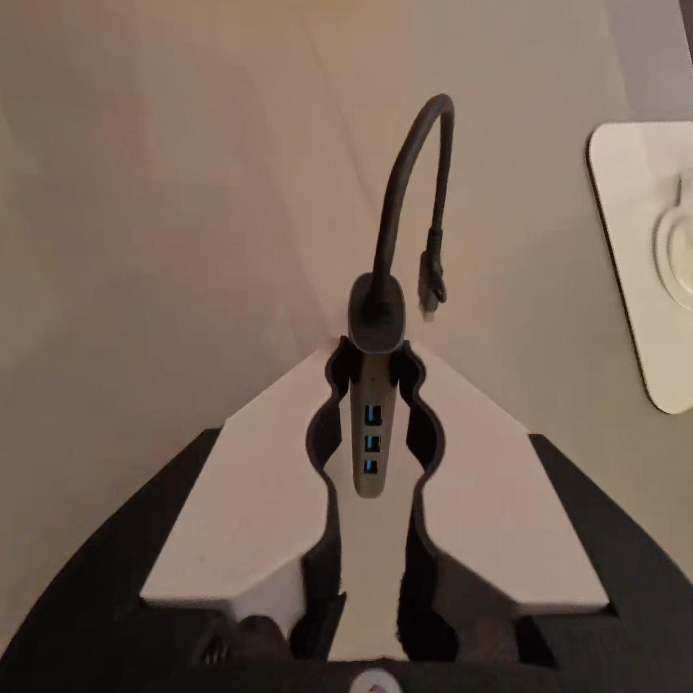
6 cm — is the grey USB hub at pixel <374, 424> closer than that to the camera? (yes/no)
no

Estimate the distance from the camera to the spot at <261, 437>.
9.2 cm or so.

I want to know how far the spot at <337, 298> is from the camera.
Close to 24.4 cm.

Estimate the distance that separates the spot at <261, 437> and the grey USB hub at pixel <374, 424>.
Approximately 5.5 cm.

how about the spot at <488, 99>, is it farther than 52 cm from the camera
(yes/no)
no

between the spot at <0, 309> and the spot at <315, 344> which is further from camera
The spot at <315, 344>, it's more distant.

